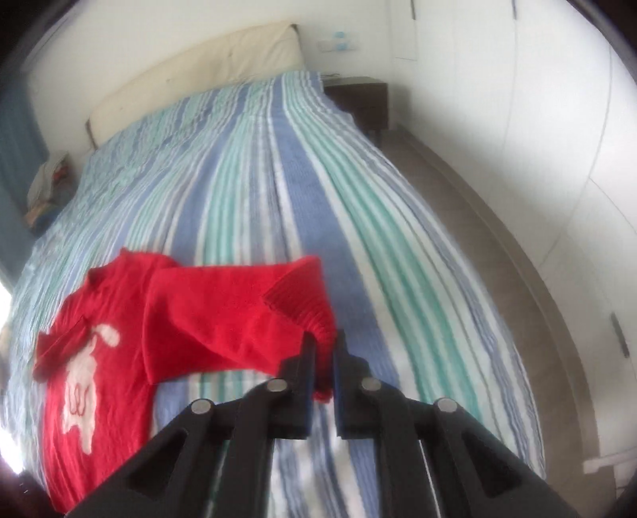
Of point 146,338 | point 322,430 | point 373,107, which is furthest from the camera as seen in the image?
point 373,107

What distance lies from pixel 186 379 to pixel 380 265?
0.24 m

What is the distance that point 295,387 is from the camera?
0.08 m

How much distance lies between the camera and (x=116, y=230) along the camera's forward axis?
1.392ft

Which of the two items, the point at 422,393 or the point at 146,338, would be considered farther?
the point at 146,338

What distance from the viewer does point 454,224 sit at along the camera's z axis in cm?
95.2

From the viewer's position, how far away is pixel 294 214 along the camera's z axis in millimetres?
319

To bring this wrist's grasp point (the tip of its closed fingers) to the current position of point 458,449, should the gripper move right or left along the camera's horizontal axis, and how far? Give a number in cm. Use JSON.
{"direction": "right", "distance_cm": 3.5}

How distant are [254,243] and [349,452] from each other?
257 mm

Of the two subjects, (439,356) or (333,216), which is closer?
(439,356)

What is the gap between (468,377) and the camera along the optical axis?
0.17m

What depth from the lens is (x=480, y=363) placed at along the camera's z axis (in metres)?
0.18

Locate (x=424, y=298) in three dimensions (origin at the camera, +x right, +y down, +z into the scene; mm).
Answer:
(99, 24, 222)

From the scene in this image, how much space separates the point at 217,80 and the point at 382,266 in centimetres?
152.7

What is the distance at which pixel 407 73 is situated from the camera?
1100 mm

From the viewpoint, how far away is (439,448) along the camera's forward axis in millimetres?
50

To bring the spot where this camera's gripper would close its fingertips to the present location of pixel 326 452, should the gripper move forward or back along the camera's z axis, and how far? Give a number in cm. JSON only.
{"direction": "forward", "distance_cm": 3.0}

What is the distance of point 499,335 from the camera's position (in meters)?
0.19

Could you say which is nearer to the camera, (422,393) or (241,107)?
(422,393)

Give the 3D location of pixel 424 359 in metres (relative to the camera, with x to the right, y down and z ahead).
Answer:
(0.089, 0.075, 0.189)

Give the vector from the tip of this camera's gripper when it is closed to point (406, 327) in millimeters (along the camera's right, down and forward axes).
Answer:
(76, 13, 80)

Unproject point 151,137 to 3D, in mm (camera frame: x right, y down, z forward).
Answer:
(-945, -753, 956)

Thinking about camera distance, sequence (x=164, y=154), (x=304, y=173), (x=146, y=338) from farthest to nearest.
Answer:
1. (x=164, y=154)
2. (x=304, y=173)
3. (x=146, y=338)

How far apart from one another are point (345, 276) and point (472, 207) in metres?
1.08

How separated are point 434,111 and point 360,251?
1.31 m

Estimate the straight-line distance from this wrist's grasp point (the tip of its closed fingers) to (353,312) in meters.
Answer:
0.10

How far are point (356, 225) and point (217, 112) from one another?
113.3cm
